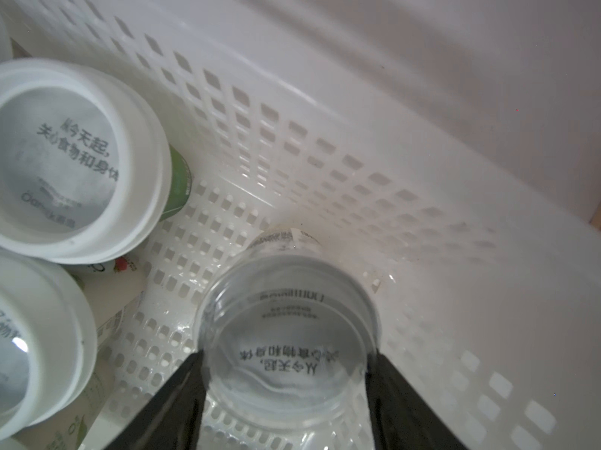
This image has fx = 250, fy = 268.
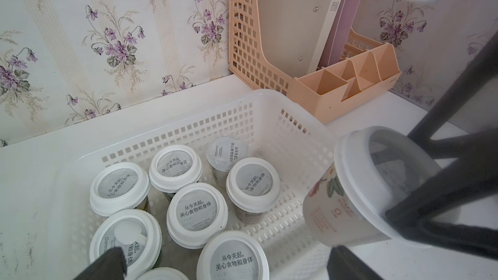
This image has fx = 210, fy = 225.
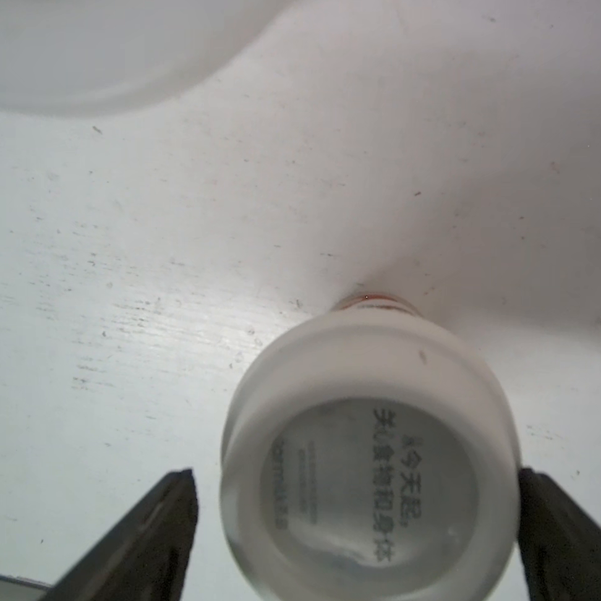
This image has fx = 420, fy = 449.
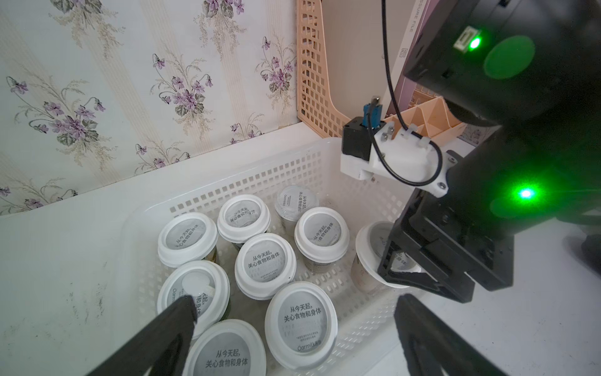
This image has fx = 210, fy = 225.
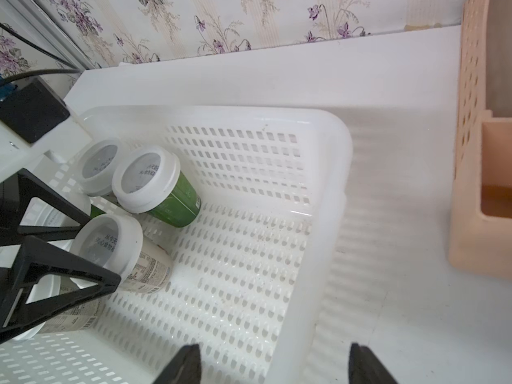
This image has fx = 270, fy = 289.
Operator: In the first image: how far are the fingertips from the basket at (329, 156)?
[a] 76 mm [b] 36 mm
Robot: [a]
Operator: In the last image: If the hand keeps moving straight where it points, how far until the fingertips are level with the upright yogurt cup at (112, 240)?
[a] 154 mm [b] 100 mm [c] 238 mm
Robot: [a]
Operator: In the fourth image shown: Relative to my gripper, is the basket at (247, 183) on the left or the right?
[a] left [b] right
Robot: [a]
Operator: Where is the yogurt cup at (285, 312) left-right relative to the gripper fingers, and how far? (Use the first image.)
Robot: Right by 1 mm.
